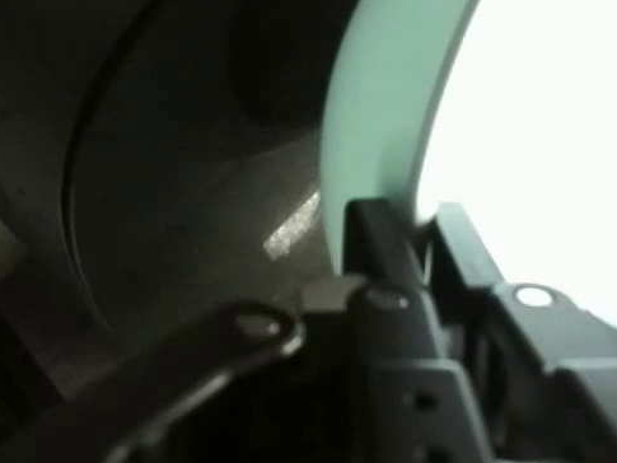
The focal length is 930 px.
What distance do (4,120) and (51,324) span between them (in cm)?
32.7

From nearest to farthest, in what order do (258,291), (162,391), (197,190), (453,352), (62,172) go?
(162,391) < (453,352) < (62,172) < (197,190) < (258,291)

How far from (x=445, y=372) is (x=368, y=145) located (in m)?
0.080

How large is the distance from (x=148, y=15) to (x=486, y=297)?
0.444 feet

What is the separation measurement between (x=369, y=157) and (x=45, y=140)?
0.109m

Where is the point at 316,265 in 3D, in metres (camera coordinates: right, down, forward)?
(0.002, 0.011, 0.320)

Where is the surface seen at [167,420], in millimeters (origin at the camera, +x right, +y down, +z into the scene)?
(-16, 21, 103)

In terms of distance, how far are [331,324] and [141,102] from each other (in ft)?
0.429

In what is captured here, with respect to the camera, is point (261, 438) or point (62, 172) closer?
point (261, 438)

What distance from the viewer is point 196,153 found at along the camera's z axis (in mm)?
263

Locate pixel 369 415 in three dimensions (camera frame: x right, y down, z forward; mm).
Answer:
(6, 19, 99)

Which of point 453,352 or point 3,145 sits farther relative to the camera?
point 3,145

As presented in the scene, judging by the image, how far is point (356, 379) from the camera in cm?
10.7

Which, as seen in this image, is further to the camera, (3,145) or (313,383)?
(3,145)

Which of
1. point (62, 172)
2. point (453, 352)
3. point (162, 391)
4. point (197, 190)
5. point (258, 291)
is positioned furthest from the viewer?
point (258, 291)

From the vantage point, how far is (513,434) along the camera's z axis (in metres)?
0.130

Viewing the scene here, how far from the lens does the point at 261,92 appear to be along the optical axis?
0.268 meters

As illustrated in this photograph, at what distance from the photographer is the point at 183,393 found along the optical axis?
0.107 metres

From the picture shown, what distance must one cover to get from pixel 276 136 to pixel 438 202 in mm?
119

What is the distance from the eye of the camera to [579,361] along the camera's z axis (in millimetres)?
110

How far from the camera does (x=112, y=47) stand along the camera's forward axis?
0.236 m

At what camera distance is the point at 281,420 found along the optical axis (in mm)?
122

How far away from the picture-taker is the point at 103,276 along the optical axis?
0.864 feet
